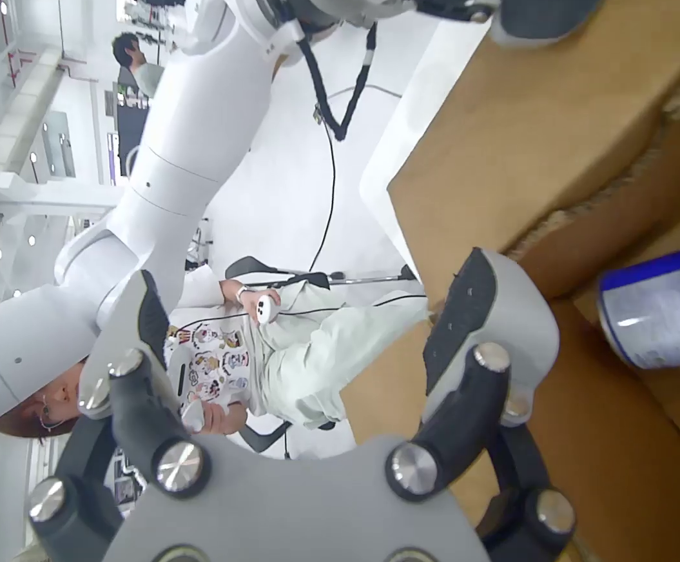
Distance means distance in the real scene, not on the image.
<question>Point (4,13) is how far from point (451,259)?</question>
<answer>Roughly 787.3 centimeters.</answer>
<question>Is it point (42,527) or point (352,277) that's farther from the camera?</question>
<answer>Point (352,277), it's more distant.</answer>
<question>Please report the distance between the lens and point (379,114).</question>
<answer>Point (379,114) sits about 127.4 centimeters away.</answer>
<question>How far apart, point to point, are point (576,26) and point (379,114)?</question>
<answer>That's roughly 130.1 centimeters.</answer>
